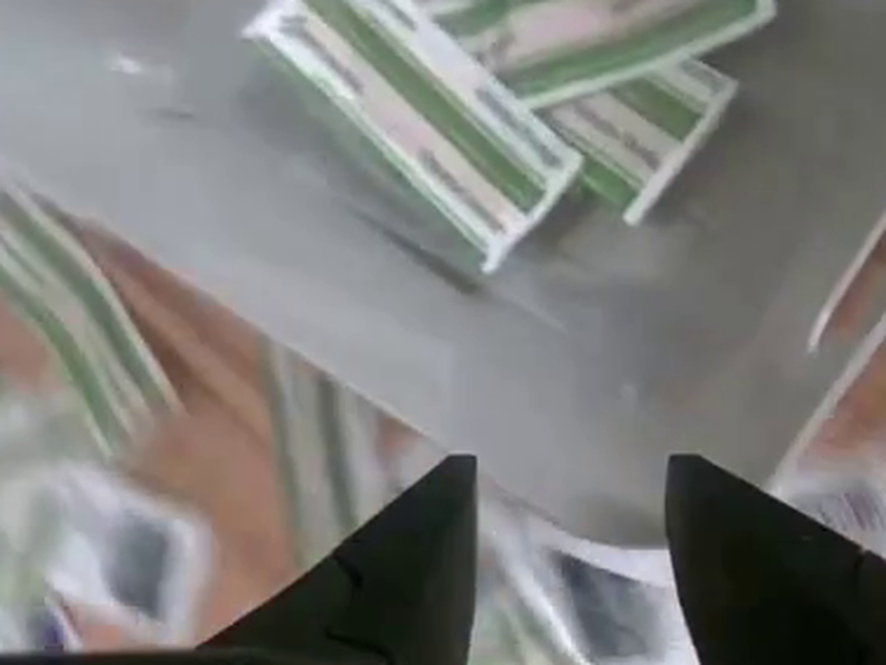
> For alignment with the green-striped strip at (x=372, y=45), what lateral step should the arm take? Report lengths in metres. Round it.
left 0.04 m
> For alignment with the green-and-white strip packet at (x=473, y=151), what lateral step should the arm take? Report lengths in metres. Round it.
left 0.02 m
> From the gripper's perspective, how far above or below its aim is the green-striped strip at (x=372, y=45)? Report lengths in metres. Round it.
up 0.06 m
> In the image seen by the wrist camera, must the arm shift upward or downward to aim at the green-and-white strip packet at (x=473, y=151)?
up
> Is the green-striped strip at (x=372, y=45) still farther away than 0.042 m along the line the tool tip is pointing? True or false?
true
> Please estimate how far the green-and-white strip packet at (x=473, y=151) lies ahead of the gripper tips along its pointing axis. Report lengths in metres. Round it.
0.08 m
